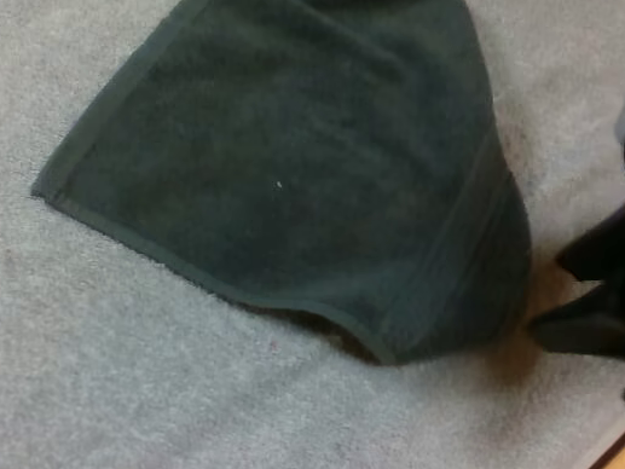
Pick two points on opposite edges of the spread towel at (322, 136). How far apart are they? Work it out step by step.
Real span ≈ 23.0 cm
Opposite edges: (129, 58), (527, 220)
Span in pixels = √((527 − 129)² + (220 − 58)²) = 430 px
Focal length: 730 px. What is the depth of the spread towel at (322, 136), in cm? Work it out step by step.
Distance from the camera = focal length × real span ÷ span in pixels = 730 × 23.0 ÷ 430 = 39.0 cm
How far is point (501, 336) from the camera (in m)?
0.405
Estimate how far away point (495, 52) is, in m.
0.468
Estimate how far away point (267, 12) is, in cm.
42.0
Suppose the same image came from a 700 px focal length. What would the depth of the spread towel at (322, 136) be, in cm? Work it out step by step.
Distance from the camera = focal length × real span ÷ span in pixels = 700 × 23.0 ÷ 430 = 37.4 cm
